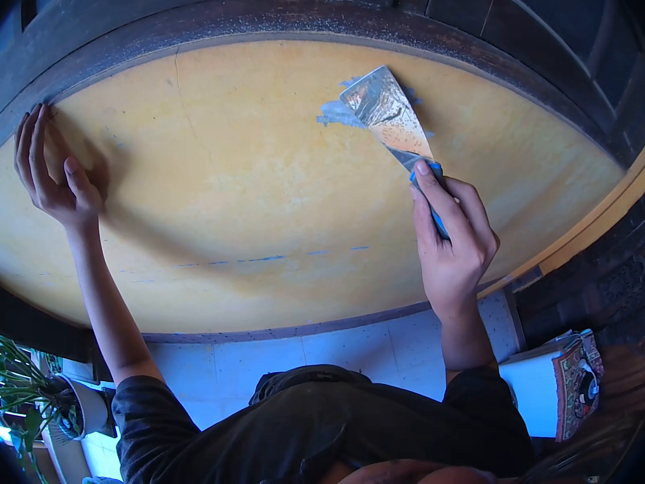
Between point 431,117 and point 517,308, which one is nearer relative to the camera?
point 431,117

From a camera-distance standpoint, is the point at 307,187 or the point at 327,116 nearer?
the point at 327,116

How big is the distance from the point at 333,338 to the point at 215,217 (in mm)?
1387

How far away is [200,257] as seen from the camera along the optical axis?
1.309 feet

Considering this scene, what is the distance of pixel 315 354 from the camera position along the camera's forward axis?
57.81 inches

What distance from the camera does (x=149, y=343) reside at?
136.2cm

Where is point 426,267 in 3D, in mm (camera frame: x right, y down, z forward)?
(101, 26, 227)

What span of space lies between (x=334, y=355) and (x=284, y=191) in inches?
56.53

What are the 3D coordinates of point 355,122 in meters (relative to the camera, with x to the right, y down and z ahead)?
(0.031, -0.110, 0.211)

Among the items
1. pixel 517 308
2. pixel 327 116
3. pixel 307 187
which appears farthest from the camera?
pixel 517 308

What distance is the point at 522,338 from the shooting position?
4.759 feet

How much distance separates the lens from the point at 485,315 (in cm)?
159.7

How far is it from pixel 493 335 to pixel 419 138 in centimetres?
198.9

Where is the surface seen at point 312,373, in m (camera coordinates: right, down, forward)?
(-0.020, 0.267, 0.455)

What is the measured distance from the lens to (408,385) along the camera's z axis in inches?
56.63

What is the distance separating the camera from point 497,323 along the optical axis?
5.091 feet

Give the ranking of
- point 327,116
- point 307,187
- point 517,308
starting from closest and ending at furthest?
point 327,116
point 307,187
point 517,308

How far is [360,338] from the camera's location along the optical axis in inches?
60.29

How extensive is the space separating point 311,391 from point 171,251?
13.08 inches

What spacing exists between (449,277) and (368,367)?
4.872ft

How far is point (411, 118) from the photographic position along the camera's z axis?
17.6 cm

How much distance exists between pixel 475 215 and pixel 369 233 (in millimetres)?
237
